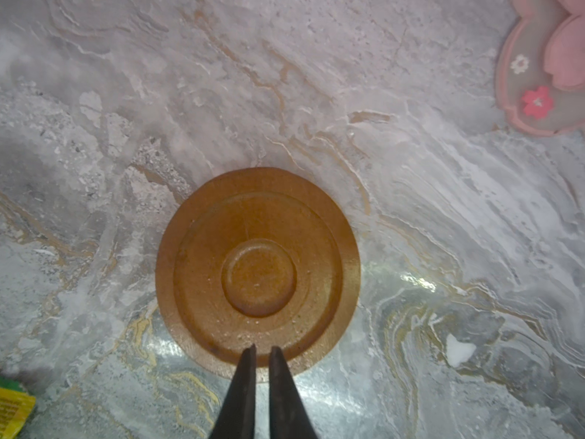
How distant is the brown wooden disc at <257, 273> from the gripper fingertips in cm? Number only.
4.7
